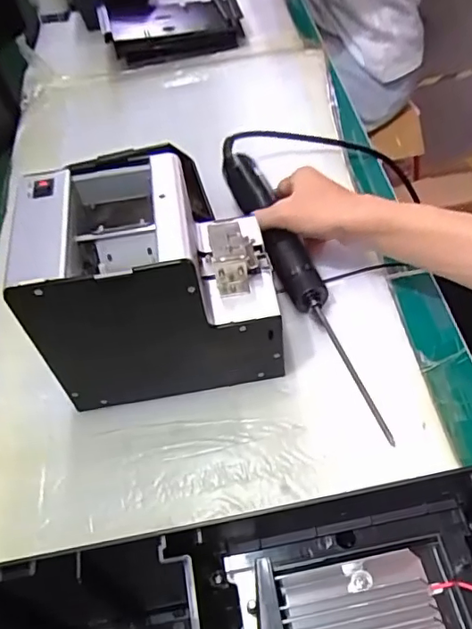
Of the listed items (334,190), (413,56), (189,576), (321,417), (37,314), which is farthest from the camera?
(413,56)

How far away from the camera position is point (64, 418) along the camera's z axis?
1.485ft

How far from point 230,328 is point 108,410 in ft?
0.438

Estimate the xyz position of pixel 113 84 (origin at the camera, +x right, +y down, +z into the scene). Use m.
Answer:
(-0.169, -0.312, 0.852)

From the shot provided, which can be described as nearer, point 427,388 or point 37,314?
point 37,314

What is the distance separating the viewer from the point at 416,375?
1.440 ft

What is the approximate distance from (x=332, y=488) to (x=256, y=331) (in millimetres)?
134

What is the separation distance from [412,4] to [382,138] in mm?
244

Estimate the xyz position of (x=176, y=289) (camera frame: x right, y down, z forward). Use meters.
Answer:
(-0.040, -0.014, 0.374)

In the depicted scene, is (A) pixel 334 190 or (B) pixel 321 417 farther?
(A) pixel 334 190

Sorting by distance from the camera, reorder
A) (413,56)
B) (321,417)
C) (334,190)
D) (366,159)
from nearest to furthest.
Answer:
(321,417)
(334,190)
(366,159)
(413,56)

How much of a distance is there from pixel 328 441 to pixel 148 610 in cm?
18.3

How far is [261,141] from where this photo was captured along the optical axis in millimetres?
656

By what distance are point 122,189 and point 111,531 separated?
26.5 cm

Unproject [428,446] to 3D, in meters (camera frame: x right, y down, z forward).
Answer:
(0.151, 0.104, 0.393)

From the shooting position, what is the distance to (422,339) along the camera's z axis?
1.563 feet

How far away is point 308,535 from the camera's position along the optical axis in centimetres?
25.8

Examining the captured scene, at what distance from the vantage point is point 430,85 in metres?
2.278

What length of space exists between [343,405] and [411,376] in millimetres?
68

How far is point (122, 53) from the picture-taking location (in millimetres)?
872

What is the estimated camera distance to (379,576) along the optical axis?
0.797 ft

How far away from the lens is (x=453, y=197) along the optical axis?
1.125m

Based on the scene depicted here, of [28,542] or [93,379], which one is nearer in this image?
[28,542]
